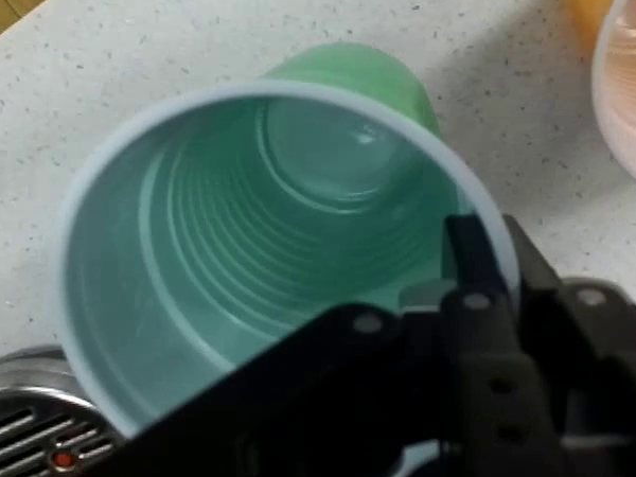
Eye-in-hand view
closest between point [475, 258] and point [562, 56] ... point [475, 258]
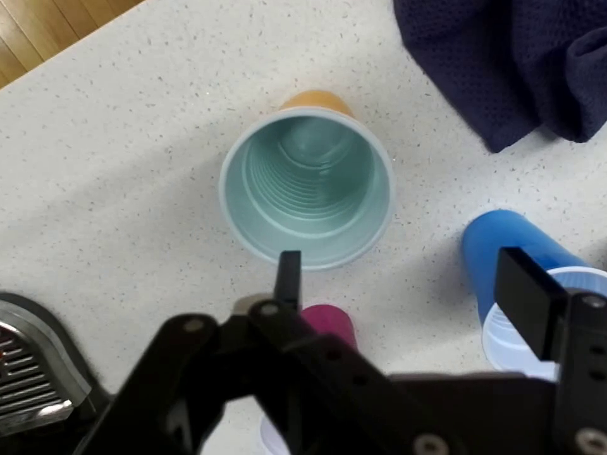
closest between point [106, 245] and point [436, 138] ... point [436, 138]
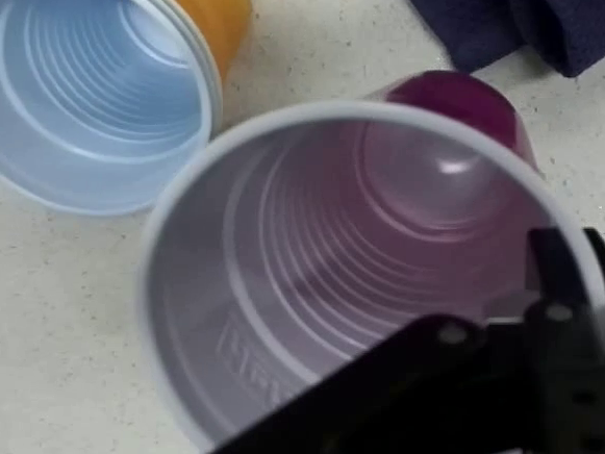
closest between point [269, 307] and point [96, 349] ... point [269, 307]
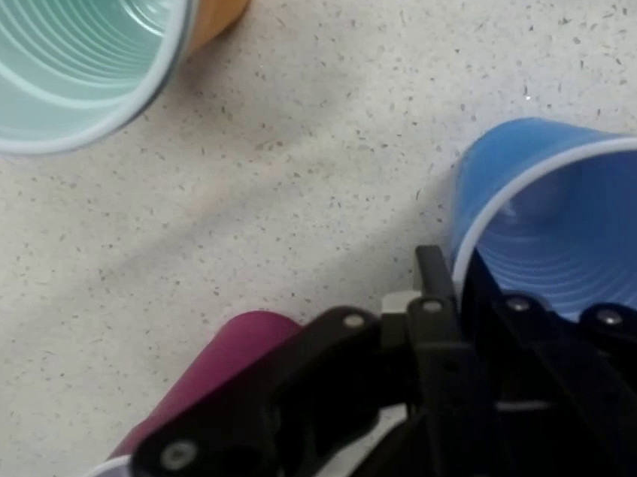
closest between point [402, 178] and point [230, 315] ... point [402, 178]
